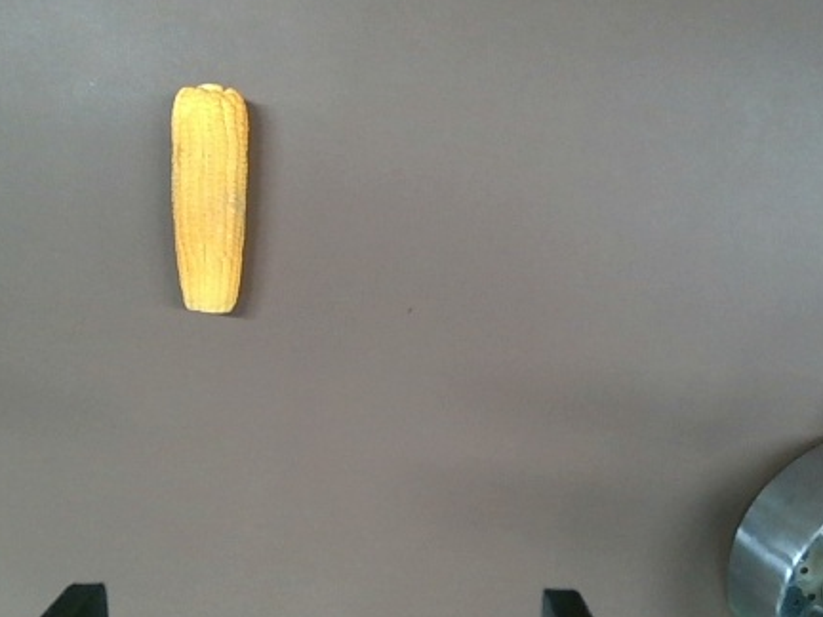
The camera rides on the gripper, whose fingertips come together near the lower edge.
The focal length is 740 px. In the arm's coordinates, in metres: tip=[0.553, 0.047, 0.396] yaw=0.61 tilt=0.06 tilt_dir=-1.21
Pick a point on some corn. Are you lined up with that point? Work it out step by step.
Corn: at (208, 115)
Spot straight below the gripper: (368, 325)
Error right in the image ≈ -0.102 m
Error up in the image ≈ 0.149 m
Image right, in the arm's axes = (cos(yaw), sin(yaw)) = (cos(0.61), sin(0.61)) = (0.820, 0.573)
Image up, in the arm's axes = (-sin(yaw), cos(yaw)) = (-0.573, 0.820)
Move = error right × image right + error up × image up = -0.102 × (0.820, 0.573) + 0.149 × (-0.573, 0.820) = (-0.169, 0.064) m
New position = tip + move = (0.553, 0.047) + (-0.169, 0.064) = (0.384, 0.111) m
Length of the move = √((-0.169)² + 0.064²) = 0.181 m
Lined up (within 0.02 m)? 0.181 ≥ 0.02, so no
